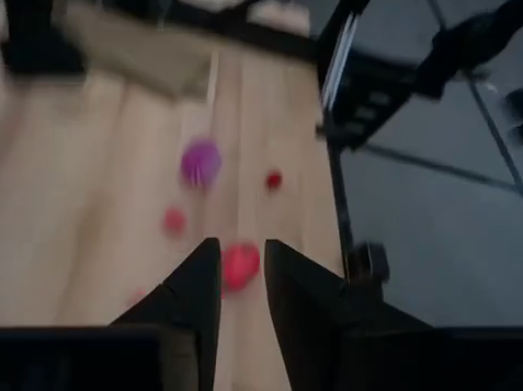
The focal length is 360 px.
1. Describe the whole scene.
A pale wooden surface holds several small rounded items in purple, red and pink, all blurred. Two dark gripper fingers reach in from the bottom edge, and black equipment runs across the top. A grey floor with dark lines is visible on the right.
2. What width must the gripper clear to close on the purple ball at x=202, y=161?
approximately 5.0 centimetres
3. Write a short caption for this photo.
A dark gripper hovers over a pale wooden surface scattered with a few red, pink and purple objects.
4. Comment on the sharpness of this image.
Very blurry, with little fine detail.
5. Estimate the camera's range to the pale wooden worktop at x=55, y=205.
approximately 41.4 centimetres
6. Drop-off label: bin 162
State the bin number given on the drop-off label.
Bin 162
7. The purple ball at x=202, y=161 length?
approximately 7.3 centimetres
